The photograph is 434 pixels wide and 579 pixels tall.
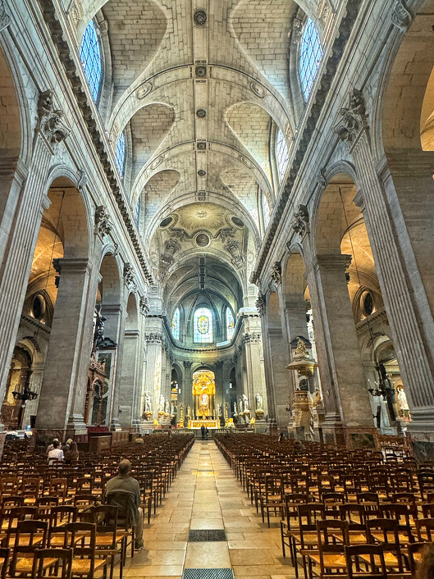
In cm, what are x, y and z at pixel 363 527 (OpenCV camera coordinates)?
(123, 200, 329)

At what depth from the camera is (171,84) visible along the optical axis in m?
19.2

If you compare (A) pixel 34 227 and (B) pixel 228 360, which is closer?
(A) pixel 34 227

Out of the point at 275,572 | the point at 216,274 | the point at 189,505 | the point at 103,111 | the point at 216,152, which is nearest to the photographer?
the point at 275,572

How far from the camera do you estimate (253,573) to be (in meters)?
3.80

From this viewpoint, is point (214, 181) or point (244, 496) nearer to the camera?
point (244, 496)

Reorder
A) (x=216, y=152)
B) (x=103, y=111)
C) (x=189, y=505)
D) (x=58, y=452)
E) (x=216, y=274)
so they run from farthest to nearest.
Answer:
1. (x=216, y=274)
2. (x=216, y=152)
3. (x=103, y=111)
4. (x=58, y=452)
5. (x=189, y=505)

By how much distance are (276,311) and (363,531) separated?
68.0 ft

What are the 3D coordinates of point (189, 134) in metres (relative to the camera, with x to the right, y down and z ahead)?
(-1.77, -9.70, 23.52)

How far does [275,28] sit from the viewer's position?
1687 cm

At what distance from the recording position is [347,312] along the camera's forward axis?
13983mm

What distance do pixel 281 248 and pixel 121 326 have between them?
959cm

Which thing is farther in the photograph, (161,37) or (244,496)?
(161,37)

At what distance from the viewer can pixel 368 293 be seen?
2643 centimetres

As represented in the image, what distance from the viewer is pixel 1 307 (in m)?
8.27

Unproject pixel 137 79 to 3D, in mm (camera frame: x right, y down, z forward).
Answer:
(-3667, -9632, 17079)

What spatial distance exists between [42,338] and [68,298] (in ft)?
37.7

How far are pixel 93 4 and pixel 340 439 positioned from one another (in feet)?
55.5

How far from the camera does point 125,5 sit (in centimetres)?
1584

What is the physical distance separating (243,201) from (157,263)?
11.0 meters

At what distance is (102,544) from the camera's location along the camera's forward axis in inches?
150

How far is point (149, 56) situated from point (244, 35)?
4424 millimetres

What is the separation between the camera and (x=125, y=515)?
170 inches
